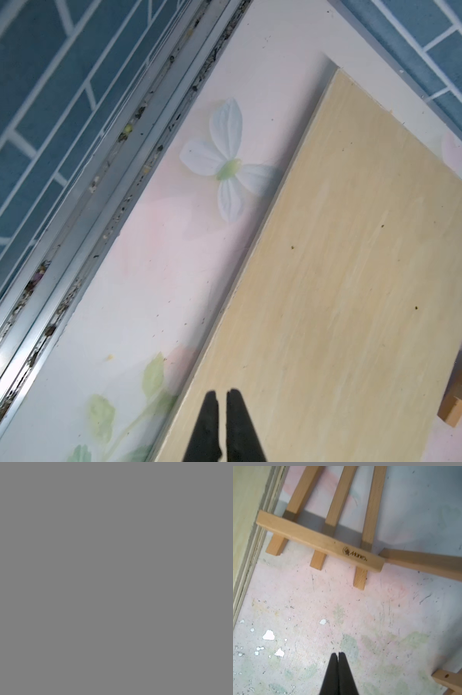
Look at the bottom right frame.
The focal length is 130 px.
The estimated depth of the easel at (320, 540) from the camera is 7.3 inches.
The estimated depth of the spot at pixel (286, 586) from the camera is 8.9 inches.
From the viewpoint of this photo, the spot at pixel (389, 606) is 9.6 inches away.
